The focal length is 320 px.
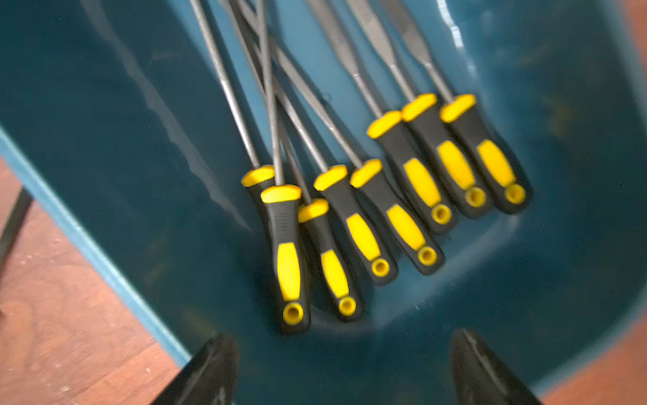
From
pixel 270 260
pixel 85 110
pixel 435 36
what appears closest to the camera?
pixel 85 110

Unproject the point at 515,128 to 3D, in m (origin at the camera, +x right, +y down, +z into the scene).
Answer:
(0.092, -0.033, 0.141)

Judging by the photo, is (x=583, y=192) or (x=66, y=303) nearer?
(x=583, y=192)

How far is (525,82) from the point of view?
125mm

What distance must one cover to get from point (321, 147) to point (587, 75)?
0.345 ft

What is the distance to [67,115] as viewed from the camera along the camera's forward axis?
102 millimetres

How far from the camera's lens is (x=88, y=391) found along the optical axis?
0.190 m

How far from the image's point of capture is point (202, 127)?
144mm

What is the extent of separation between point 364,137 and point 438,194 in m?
0.042

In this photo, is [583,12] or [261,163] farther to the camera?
[261,163]

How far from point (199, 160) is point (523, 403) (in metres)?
0.138

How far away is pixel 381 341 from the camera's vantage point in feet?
0.531

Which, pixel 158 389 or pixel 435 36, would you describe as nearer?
pixel 435 36

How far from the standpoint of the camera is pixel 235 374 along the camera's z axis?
96 mm

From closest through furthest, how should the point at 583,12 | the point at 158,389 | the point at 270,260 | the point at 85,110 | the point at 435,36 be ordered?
the point at 583,12 → the point at 85,110 → the point at 435,36 → the point at 270,260 → the point at 158,389

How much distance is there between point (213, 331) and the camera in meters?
0.116

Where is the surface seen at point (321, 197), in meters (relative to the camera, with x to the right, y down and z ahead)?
(0.000, -0.003, 0.149)

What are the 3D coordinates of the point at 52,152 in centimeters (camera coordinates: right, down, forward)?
(-7.4, -1.3, 9.3)

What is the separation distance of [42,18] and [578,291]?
0.701 ft

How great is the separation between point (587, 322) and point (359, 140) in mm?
111

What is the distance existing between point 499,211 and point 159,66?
17.3 cm

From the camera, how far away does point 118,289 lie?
97 mm

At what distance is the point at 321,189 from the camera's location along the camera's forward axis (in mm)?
145
